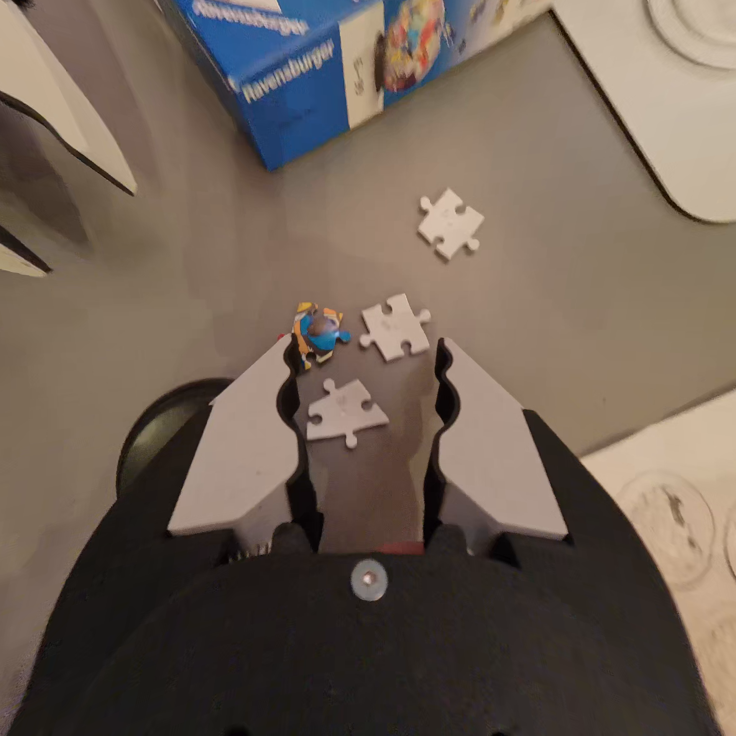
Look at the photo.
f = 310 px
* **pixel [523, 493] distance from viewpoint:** 68 millimetres.
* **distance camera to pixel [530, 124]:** 174 millimetres.
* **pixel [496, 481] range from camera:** 70 millimetres.
